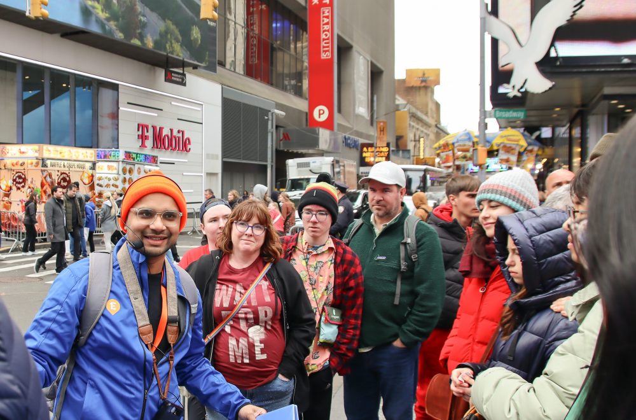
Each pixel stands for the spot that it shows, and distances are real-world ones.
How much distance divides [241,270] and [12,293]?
9.22 m

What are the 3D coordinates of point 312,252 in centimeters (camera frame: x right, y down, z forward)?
(-4, 31, 383)

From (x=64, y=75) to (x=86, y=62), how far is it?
1144 millimetres

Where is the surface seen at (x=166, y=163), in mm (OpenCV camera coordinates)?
(-8065, -2496, 27719)

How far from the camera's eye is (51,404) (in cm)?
242

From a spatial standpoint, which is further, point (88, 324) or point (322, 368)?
point (322, 368)

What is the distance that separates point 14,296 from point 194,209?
58.4 ft

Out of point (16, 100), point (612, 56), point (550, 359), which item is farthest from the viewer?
point (16, 100)

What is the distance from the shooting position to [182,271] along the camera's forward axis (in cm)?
262

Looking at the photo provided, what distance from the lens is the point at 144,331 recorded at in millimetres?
2230

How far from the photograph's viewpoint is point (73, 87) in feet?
75.5

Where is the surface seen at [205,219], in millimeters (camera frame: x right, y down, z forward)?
(-1028, 84, 4727)

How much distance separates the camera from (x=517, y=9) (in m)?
15.9

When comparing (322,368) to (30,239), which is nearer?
(322,368)

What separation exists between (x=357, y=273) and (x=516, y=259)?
4.71 ft

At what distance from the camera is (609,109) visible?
16594 millimetres

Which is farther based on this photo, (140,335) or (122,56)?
(122,56)

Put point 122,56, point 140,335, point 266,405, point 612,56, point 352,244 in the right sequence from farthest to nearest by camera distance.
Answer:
point 122,56, point 612,56, point 352,244, point 266,405, point 140,335

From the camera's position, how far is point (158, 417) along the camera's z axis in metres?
2.28

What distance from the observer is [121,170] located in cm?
2094

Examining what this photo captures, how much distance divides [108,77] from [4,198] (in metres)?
8.29

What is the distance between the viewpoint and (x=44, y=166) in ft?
61.5

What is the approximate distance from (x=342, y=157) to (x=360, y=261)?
45905 millimetres
